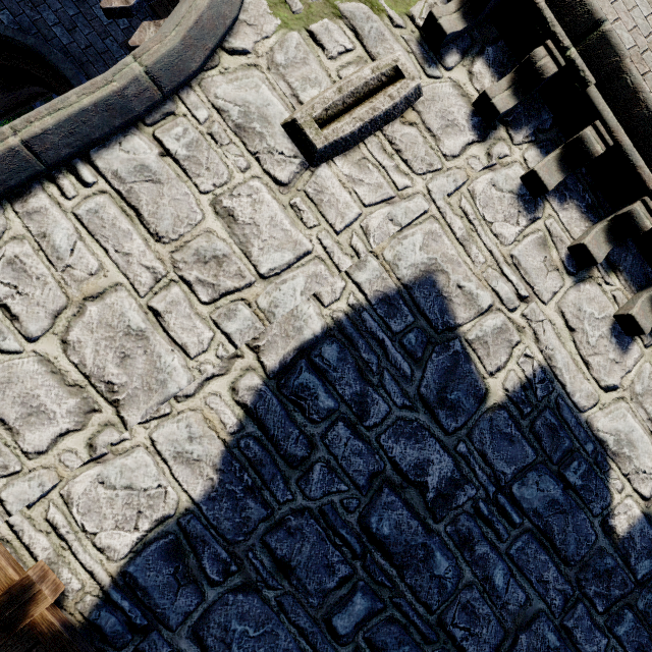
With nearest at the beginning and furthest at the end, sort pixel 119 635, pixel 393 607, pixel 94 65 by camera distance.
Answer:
pixel 119 635 → pixel 393 607 → pixel 94 65

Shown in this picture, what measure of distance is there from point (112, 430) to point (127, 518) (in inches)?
31.6

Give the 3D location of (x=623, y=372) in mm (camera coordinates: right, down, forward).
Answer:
(3574, 556, 3910)

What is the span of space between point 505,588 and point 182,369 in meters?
4.10

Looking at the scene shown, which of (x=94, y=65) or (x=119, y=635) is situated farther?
(x=94, y=65)

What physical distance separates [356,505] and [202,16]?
4.89 meters

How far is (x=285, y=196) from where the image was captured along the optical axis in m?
3.28

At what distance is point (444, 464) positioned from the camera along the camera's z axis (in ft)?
11.4

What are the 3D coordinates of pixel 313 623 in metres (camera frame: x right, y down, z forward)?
(-0.12, 2.89, 3.16)

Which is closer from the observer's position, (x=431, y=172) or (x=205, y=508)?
(x=205, y=508)

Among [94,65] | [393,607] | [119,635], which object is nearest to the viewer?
[119,635]

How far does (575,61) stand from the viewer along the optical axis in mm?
3447

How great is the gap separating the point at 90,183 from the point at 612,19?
5.58m

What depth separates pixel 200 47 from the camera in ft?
10.1

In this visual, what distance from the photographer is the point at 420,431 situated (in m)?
3.44

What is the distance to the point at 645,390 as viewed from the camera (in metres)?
3.95

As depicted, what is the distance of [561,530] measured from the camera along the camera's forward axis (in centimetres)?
367

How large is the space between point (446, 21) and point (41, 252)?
463 centimetres

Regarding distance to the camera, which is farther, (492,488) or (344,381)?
(492,488)

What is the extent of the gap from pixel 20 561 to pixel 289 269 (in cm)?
344

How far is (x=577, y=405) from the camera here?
12.4 ft

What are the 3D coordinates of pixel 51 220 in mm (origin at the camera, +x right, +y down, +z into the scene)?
(-2454, -943, 2914)

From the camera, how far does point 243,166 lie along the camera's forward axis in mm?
3227
